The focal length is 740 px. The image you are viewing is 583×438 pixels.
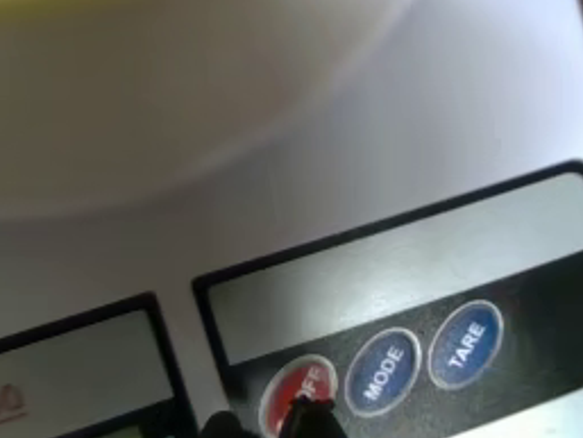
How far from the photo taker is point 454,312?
120mm

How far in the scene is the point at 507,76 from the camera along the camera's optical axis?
11.7cm

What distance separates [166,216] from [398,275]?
0.037 metres

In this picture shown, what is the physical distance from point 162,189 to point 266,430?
1.64 inches

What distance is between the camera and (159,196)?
0.108 m

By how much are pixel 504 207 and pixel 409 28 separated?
3.2 cm

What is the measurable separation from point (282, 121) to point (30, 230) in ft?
0.130

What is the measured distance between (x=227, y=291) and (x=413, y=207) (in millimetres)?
32

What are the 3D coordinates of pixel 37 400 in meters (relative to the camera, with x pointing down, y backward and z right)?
(0.027, -0.109, -0.038)

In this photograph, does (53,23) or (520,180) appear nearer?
(53,23)

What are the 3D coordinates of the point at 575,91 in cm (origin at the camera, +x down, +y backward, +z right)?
(-2.1, -11.9, 4.6)

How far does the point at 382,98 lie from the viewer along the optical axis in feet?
0.370

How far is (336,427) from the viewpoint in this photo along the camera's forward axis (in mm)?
87

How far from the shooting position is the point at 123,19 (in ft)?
0.289

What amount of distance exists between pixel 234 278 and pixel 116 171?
2.5 cm

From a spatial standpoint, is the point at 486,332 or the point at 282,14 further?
the point at 486,332

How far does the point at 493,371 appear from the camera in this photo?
12.3 cm

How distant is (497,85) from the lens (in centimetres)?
11.6

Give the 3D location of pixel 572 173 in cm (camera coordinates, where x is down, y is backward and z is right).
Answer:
(-0.7, -12.1, 4.6)

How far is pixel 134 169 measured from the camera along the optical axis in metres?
0.100
